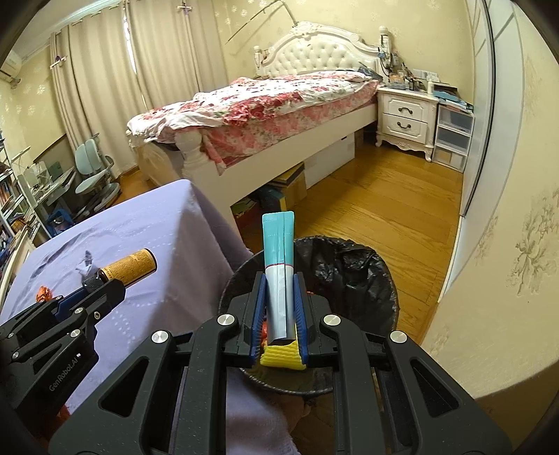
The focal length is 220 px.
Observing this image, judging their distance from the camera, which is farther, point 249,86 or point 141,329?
point 249,86

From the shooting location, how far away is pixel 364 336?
0.068 metres

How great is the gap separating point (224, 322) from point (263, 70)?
127.65 inches

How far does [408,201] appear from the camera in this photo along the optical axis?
44.37 inches

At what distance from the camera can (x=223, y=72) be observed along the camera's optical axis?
104.16 inches

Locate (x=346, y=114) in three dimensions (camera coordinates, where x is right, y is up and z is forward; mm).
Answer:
(440, 745, 1258)

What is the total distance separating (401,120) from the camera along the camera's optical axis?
1410 millimetres

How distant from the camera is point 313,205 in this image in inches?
47.70

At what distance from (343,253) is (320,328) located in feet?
0.928

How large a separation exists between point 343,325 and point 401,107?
186.5 centimetres

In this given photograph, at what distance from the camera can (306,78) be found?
1465mm

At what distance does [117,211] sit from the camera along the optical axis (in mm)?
339

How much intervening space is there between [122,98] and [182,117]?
244.3cm

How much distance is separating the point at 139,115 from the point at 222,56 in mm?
1880

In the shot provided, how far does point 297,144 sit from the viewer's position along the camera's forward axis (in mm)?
1051

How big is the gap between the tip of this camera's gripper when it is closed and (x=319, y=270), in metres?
0.263

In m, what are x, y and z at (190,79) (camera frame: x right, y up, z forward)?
(-1.282, 2.083, 2.343)

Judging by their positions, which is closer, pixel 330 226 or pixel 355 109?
pixel 330 226

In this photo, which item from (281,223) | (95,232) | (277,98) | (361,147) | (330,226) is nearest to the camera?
(281,223)

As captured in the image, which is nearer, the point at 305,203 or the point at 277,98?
the point at 277,98

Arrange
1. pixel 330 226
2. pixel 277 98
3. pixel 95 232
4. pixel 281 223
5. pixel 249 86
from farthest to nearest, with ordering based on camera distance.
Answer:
1. pixel 249 86
2. pixel 330 226
3. pixel 277 98
4. pixel 95 232
5. pixel 281 223

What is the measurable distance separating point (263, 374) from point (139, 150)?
6.920 feet

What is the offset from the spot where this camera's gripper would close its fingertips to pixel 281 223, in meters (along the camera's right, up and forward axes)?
(-0.001, 0.038, 0.015)

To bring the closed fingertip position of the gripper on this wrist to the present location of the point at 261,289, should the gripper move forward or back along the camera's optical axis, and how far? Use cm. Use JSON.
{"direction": "back", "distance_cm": 2.6}

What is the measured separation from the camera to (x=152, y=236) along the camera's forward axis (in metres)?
0.253

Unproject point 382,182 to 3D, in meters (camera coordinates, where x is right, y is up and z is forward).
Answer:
(0.678, 0.291, 1.301)

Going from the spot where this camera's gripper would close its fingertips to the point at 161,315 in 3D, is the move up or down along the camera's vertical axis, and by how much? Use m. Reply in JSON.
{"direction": "down", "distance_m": 0.046}
